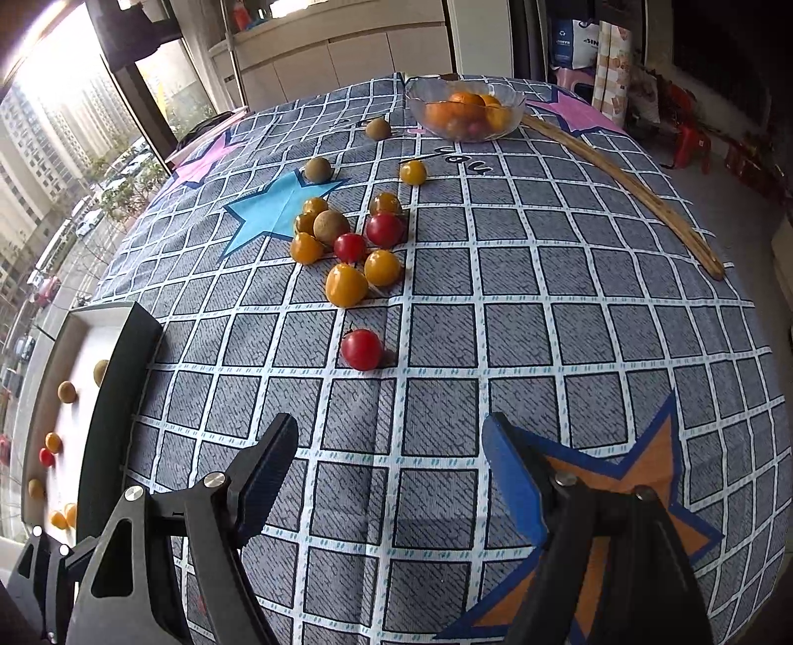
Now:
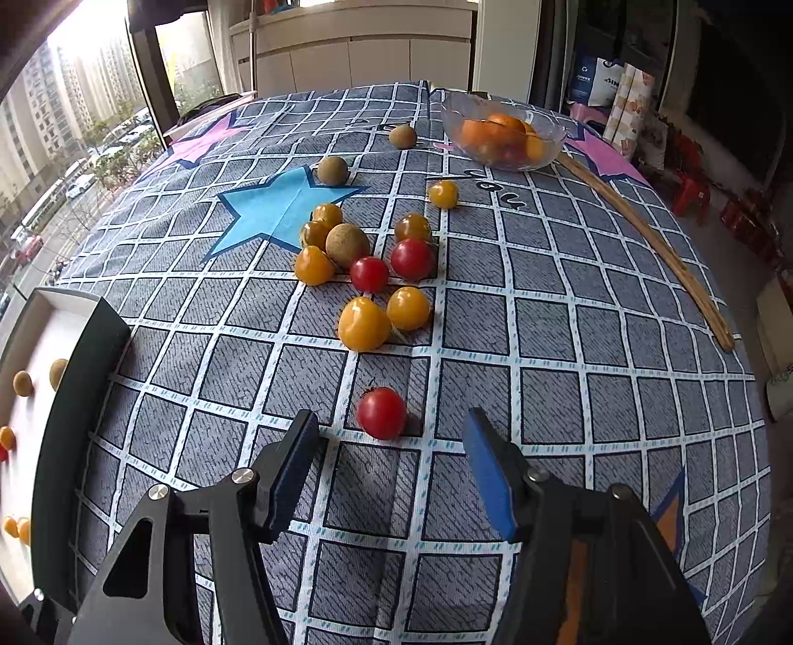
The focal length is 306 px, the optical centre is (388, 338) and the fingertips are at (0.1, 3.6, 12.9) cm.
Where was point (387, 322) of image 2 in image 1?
[365, 281]
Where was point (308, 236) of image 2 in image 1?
[299, 226]
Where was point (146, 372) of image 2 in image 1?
[178, 355]
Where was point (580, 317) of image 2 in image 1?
[542, 257]
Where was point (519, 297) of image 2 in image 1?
[481, 247]
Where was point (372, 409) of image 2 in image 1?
[352, 346]
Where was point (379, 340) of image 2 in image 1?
[358, 296]
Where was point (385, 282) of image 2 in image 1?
[363, 251]
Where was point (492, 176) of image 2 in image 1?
[460, 149]
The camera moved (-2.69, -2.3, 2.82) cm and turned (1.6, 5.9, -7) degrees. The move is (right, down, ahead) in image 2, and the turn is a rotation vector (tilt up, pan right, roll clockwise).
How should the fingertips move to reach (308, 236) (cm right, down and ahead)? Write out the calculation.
In image 1: (299, 226)
Lens distortion: small
Corrected for the turn = (299, 226) rotated by (-1.6, -5.9, 7) degrees = (279, 220)
Shift in x = 279 - 308 = -29 px
Pixels from centre = 279 - 388 = -109 px
Depth = (focal length · move right - pixels from centre · move ahead) / shift = (306 · (-2.69) - (-109) · 2.82) / (-29) = (-823.14 - (-307.38)) / (-29) = -515.76 / (-29) = 17.8 cm
Right of the camera ≈ -5.0 cm
Down from the camera ≈ -6.3 cm
Offset = (right, down, depth) - fingertips = (-5.0, -6.3, 17.8) - (0.1, 3.6, 12.9) = (-5.1, -9.9, 4.9) cm
Between the fingers? no
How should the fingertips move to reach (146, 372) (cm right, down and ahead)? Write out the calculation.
In image 1: (178, 355)
Lens distortion: too large to triangulate
Estimated depth ≈ 13.9 cm
Right of the camera ≈ -14.5 cm
Down from the camera ≈ 2.0 cm
Offset = (right, down, depth) - fingertips = (-14.5, 2.0, 13.9) - (0.1, 3.6, 12.9) = (-14.6, -1.6, 1.0) cm
Between the fingers? no
